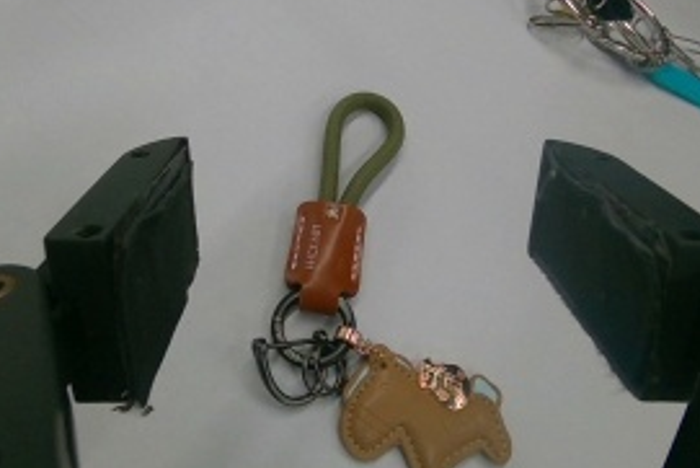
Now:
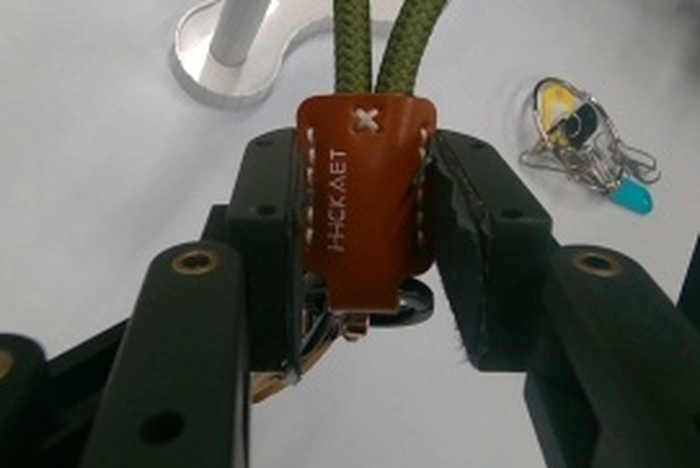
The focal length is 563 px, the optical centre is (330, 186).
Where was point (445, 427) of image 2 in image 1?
[395, 262]
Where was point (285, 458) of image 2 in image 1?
hidden
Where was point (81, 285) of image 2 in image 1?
out of view
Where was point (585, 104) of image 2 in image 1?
out of view
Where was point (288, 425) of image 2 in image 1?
hidden
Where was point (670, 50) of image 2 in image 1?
out of view
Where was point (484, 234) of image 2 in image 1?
on the gripper
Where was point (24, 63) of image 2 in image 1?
out of view
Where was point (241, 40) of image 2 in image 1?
out of view
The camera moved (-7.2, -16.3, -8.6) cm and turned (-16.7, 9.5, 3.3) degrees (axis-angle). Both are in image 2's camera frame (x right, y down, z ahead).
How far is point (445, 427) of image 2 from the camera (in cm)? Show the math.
In image 1: (395, 262)
Lens distortion: small
Without the rotation = (395, 262) rotated by (16.7, -9.5, -3.3) degrees = (300, 95)
Parallax in y = 95 - 427 = -332 px
Pixels from centre = 95 - 186 = -91 px
Depth = (focal length · move down - pixels from centre · move ahead) / parallax = (563 · (-16.3) - (-91) · (-8.6)) / (-332) = (-9176.9 - 782.6) / (-332) = -9959.5 / (-332) = 30.0 cm
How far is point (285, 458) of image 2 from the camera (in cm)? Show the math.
In image 1: hidden, so can't triangulate
Estimated depth ≈ 26.4 cm
